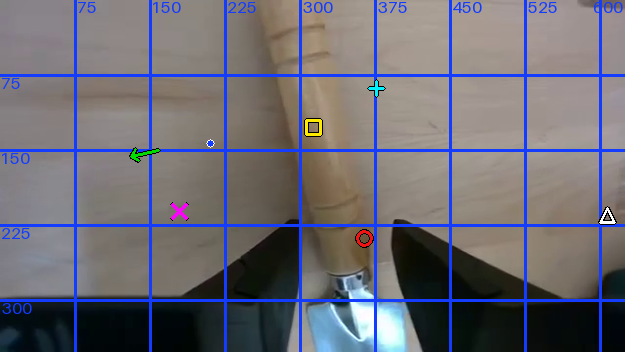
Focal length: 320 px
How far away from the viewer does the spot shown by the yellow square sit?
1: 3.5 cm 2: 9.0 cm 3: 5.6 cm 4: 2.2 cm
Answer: 2
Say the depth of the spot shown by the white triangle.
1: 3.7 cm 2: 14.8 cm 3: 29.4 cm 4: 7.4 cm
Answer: 2
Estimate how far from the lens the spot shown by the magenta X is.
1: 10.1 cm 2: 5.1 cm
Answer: 1
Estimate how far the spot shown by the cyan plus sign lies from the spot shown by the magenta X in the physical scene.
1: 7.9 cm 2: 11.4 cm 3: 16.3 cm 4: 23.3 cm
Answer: 1
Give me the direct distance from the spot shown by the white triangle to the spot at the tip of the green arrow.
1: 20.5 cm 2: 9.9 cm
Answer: 1
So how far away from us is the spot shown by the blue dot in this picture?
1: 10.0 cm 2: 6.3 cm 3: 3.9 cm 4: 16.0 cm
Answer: 1
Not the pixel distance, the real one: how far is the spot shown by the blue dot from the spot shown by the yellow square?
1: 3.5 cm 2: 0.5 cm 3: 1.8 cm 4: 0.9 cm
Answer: 1
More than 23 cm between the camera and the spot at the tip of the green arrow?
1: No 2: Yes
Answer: 1
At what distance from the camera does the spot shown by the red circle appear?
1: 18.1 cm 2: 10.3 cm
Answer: 2
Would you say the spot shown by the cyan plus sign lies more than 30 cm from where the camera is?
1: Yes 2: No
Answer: 2
